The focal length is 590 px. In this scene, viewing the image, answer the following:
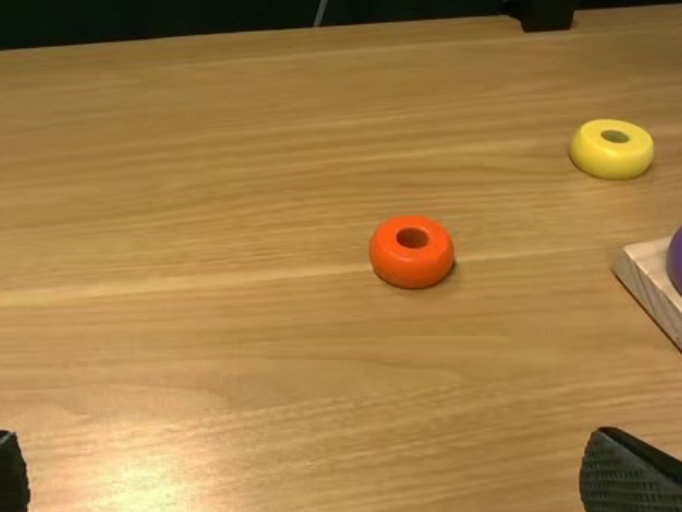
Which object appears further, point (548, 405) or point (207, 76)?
point (207, 76)

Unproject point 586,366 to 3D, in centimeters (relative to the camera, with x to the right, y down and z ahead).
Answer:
(10.9, 5.0, 27.0)

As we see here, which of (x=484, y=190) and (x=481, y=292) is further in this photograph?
(x=484, y=190)

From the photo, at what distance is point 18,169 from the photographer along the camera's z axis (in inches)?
15.31

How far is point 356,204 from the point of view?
361 millimetres

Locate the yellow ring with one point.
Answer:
(608, 163)

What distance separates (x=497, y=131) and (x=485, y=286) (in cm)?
16.1

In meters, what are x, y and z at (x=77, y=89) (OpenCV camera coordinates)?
(-0.221, -0.140, 0.479)

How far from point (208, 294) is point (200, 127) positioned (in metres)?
0.179

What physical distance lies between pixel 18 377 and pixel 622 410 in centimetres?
26.5

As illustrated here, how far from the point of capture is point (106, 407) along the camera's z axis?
248mm

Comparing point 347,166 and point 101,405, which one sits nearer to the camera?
point 101,405

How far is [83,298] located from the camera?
0.975ft

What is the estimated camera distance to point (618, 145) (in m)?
0.376

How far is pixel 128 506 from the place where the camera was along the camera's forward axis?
0.215 m

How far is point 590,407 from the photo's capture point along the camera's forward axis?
0.253 metres

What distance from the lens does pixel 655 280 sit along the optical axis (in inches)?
11.25

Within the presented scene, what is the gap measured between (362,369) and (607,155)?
21.8 cm
